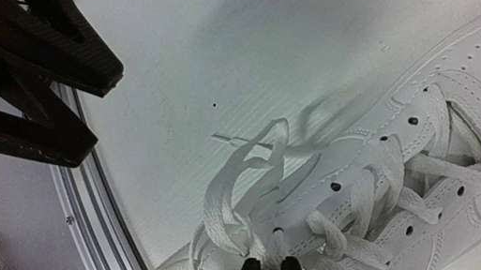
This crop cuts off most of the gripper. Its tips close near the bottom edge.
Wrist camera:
* **forward gap from the jaw tips along the gripper's pointing direction to the shoe near x=439, y=163:** 24 millimeters.
* **the shoe near x=439, y=163 side relative to gripper (left/right):** Right.
